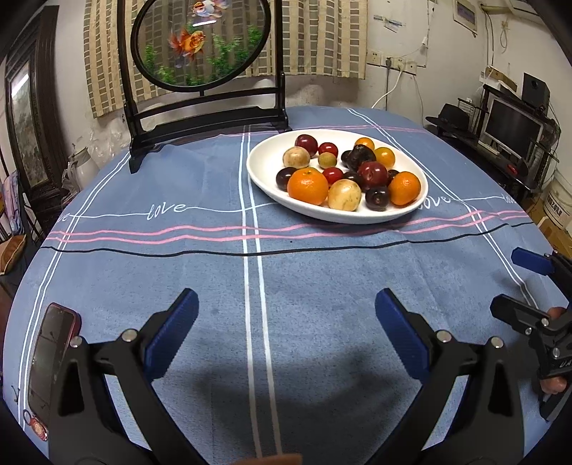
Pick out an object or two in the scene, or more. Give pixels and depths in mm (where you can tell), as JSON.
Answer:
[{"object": "round goldfish screen", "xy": [200, 45]}, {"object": "fruits", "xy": [338, 174], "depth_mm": 263}, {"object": "red-cased phone", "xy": [50, 357]}, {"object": "pale tan round fruit", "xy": [344, 194], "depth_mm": 221}, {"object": "blue striped tablecloth", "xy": [214, 286], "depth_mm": 182}, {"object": "dark plum", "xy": [376, 199], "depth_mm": 235}]

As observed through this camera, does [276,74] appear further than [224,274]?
Yes

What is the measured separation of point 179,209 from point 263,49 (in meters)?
0.97

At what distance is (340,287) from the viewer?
181mm

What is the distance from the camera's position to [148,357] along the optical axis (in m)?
0.06

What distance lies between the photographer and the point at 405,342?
2.85 inches

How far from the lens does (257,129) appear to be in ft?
1.59

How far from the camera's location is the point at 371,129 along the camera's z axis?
0.45 meters

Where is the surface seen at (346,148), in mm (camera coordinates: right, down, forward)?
(108, -139, 362)

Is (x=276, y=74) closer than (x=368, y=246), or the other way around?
(x=368, y=246)

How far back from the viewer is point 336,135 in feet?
1.23

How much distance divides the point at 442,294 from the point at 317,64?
0.99 m

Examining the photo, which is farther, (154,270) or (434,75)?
(434,75)

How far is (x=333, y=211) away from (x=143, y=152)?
45.3cm

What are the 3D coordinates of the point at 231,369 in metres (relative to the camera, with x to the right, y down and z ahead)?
(-0.038, 0.100, 0.128)

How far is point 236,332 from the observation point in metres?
0.15

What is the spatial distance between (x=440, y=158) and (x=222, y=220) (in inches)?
17.23

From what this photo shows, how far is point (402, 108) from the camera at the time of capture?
3.386 feet
